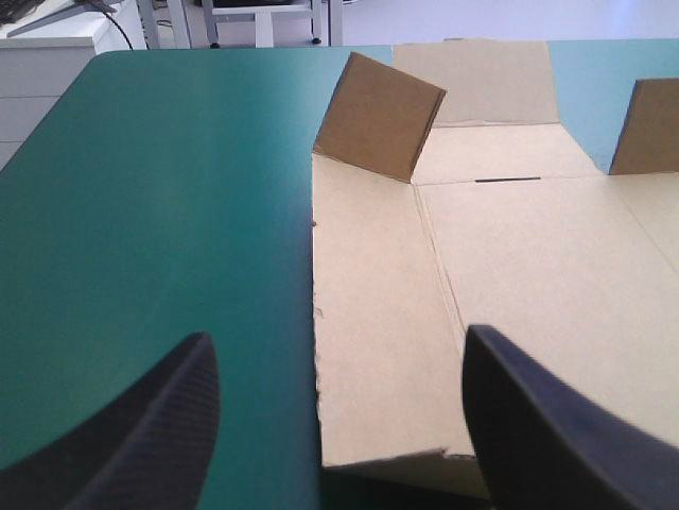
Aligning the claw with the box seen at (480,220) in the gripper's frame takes 12.1 cm to the right and 7.6 cm down.
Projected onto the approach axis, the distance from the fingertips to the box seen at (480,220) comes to 30.7 cm.
